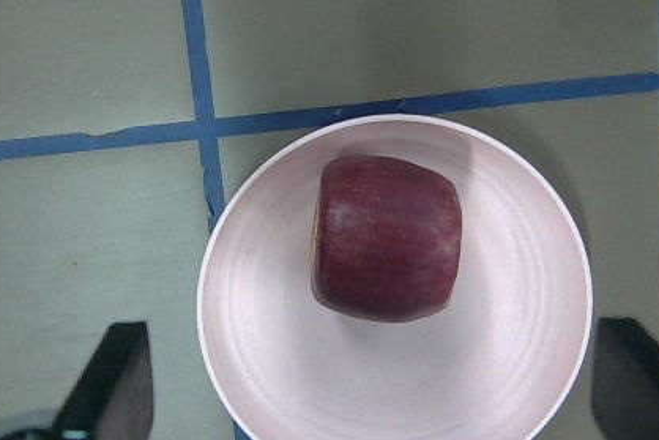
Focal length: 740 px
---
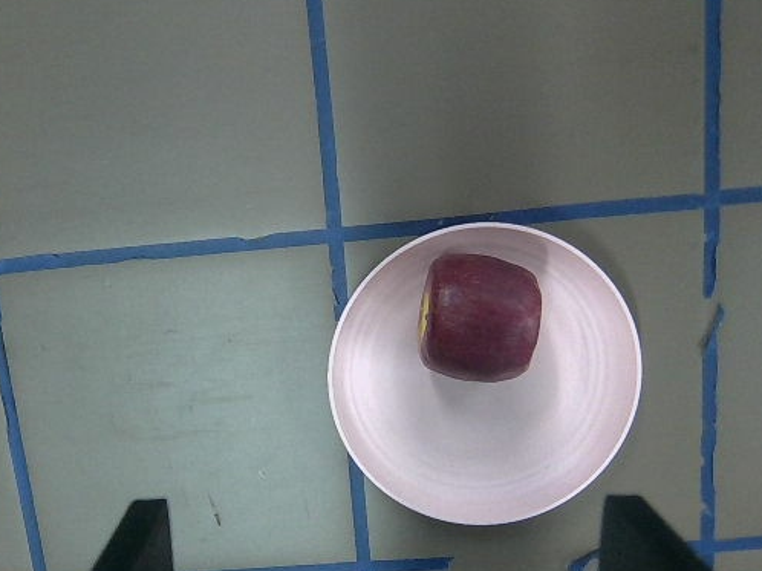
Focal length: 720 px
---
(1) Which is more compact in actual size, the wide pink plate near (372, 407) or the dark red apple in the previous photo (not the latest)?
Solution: The dark red apple.
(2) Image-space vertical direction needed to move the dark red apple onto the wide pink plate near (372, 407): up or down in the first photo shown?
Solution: Down.
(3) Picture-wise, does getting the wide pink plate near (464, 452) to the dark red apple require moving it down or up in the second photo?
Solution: Up.
